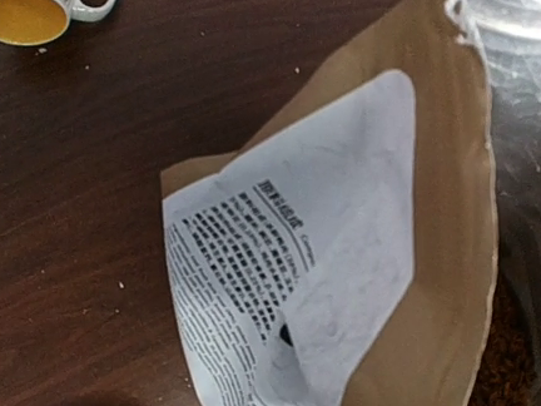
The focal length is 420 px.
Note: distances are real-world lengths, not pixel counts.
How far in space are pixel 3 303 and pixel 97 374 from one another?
4.04 inches

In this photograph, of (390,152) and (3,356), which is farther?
(3,356)

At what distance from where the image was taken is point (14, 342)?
0.305m

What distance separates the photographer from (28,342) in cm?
30.7

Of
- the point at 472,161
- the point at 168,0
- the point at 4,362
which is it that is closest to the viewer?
the point at 472,161

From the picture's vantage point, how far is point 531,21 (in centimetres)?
7.8

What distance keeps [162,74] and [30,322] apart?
0.246 meters

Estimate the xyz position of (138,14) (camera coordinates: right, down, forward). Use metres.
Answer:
(-0.134, -0.185, 0.378)

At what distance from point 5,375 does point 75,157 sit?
0.654 ft

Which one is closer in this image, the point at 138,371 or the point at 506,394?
the point at 506,394

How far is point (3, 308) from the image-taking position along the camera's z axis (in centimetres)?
30.9

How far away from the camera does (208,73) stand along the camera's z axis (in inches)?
14.86

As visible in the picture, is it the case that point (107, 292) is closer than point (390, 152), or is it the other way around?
point (390, 152)

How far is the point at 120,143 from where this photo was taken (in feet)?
1.156

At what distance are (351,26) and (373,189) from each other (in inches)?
14.61

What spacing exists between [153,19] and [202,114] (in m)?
0.116

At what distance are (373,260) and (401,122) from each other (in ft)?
0.103

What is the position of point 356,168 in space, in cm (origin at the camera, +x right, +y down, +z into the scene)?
(2.1, -0.9, 10.1)

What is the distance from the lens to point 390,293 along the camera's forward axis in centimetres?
8.5

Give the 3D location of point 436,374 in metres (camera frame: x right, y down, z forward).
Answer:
(0.030, 0.032, 0.069)

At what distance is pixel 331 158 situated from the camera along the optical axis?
109mm

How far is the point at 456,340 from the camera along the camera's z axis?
0.222ft

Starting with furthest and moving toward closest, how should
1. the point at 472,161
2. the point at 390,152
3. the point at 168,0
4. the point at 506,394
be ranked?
the point at 168,0, the point at 506,394, the point at 390,152, the point at 472,161
